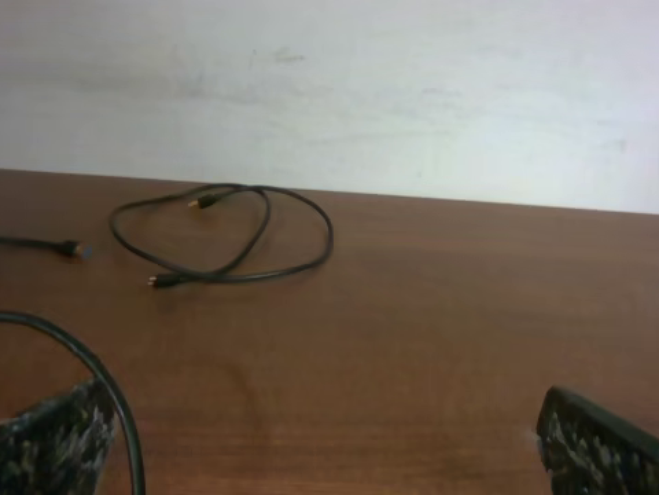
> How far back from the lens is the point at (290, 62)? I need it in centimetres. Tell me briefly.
In this image, the depth of the point at (290, 62) is roughly 55 cm.
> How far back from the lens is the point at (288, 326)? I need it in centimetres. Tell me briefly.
In this image, the depth of the point at (288, 326) is roughly 38 cm.
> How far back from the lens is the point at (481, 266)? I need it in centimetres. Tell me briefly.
In this image, the depth of the point at (481, 266) is roughly 48 cm.
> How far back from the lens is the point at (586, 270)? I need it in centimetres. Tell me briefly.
In this image, the depth of the point at (586, 270) is roughly 49 cm.
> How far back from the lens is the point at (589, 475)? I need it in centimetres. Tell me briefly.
In this image, the depth of the point at (589, 475) is roughly 8 cm.
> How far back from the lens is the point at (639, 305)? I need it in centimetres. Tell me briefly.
In this image, the depth of the point at (639, 305) is roughly 44 cm.
